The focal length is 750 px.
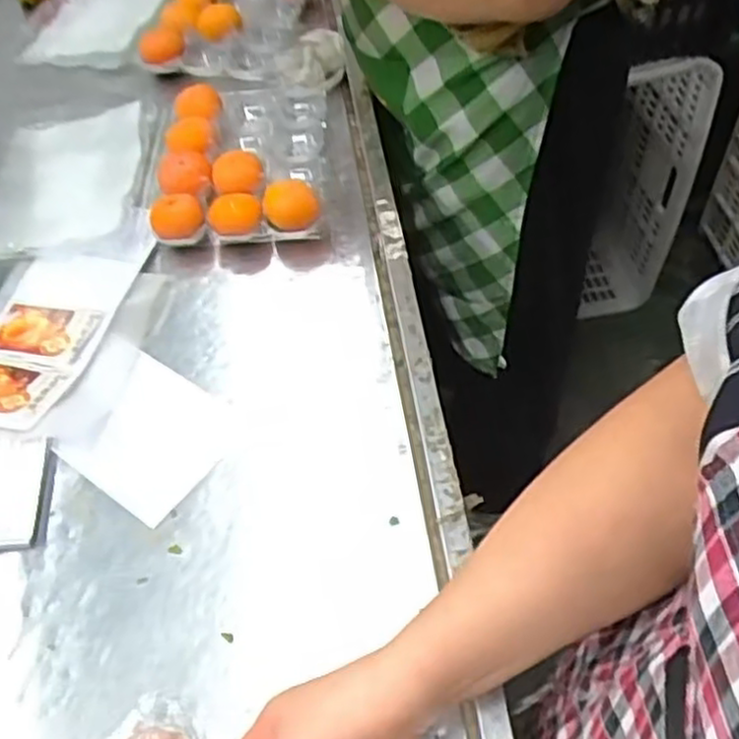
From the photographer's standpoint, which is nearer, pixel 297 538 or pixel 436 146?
pixel 297 538

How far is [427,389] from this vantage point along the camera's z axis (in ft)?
1.863

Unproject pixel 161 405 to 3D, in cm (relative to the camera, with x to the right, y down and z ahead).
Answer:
(-17.0, 2.9, 61.0)

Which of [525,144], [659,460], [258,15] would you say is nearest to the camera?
[659,460]

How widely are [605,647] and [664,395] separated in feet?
0.496

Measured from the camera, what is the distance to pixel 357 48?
30.04 inches

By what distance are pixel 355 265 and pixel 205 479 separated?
242 millimetres

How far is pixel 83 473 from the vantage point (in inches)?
22.87

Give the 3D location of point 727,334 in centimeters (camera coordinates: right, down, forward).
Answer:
(15.1, -1.5, 31.5)

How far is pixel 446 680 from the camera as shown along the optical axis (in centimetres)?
38.2

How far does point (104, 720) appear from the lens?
47.9cm

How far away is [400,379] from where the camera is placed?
0.607 metres

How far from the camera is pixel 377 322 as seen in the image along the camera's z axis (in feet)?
2.089

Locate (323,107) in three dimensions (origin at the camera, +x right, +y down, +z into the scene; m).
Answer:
(-0.049, -0.282, 0.808)

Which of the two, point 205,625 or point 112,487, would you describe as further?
point 112,487

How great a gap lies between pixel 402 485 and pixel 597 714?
0.735 feet

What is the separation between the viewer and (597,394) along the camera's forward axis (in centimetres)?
166.0

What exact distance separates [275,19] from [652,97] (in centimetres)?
87.6

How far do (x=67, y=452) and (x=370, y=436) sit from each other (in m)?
0.237

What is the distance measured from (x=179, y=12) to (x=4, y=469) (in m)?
0.581

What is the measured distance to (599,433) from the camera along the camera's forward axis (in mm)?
385

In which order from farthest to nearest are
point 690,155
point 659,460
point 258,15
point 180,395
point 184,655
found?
point 690,155
point 258,15
point 180,395
point 184,655
point 659,460
